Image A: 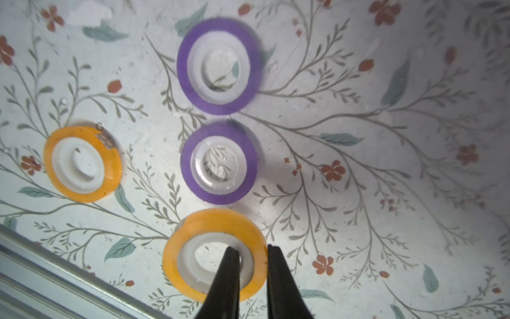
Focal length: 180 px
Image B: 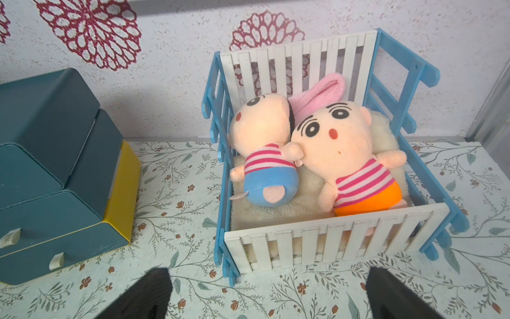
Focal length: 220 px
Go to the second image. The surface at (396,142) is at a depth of 0.33 m.
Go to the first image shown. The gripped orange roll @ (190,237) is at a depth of 0.09 m.
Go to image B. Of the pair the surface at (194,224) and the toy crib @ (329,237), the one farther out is the surface at (194,224).
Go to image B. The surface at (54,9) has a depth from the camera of 0.46 m.
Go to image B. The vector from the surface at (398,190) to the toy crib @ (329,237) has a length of 0.11 m.
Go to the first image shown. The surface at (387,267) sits 0.14 m from the camera.
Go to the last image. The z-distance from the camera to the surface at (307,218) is 0.31 m.
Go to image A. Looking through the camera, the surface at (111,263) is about 0.16 m away.
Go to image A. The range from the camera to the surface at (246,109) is 0.12 m.
